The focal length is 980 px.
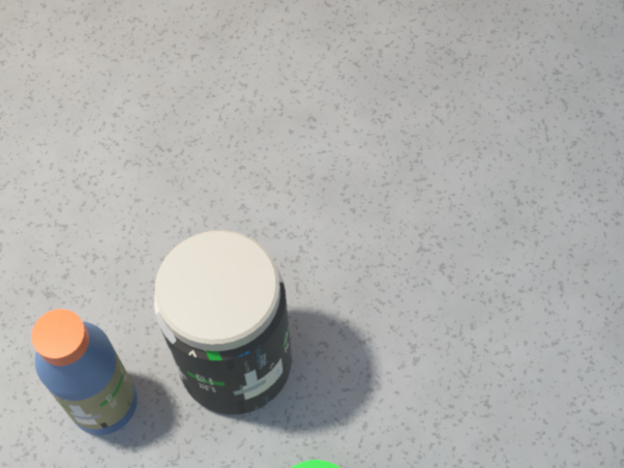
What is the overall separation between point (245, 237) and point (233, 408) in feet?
0.434

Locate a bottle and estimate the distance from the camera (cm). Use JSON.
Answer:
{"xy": [83, 372], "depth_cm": 57.4}

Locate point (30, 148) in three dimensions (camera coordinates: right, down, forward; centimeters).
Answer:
(-22.0, -6.7, 76.6)

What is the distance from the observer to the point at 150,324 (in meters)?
0.697

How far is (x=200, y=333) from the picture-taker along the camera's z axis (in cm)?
55.2

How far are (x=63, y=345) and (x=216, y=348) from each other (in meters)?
0.087

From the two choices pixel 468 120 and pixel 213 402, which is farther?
pixel 468 120

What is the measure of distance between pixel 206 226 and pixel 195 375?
161 millimetres

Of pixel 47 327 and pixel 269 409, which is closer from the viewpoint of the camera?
pixel 47 327

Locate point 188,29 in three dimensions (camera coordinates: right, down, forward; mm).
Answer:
(-102, -170, 818)

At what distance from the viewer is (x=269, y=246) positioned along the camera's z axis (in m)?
0.724

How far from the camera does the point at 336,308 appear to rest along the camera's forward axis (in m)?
0.701

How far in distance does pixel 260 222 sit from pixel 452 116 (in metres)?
0.176

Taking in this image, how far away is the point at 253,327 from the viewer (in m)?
0.553

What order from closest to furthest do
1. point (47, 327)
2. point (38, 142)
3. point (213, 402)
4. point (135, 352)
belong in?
point (47, 327) < point (213, 402) < point (135, 352) < point (38, 142)

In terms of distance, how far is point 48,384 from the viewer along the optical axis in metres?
0.582

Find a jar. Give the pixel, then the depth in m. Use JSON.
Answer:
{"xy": [225, 321], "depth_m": 0.555}

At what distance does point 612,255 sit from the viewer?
0.717 meters

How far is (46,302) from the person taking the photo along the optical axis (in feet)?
2.316
